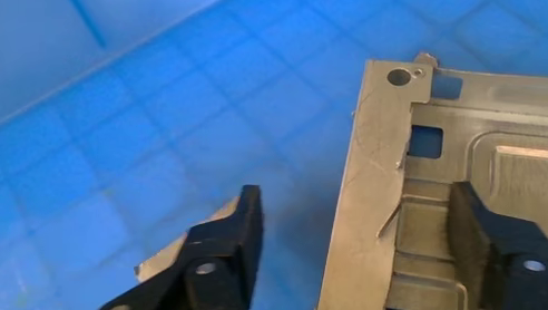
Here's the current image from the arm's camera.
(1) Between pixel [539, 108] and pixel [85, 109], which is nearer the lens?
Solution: Pixel [539, 108].
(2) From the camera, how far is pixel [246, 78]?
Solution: 25.1cm.
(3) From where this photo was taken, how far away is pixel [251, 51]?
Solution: 26.2cm.
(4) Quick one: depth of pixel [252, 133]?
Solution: 23.0cm.
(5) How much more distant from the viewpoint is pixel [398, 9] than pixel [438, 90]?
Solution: 5.7cm.
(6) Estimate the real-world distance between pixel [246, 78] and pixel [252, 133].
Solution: 3.6cm.
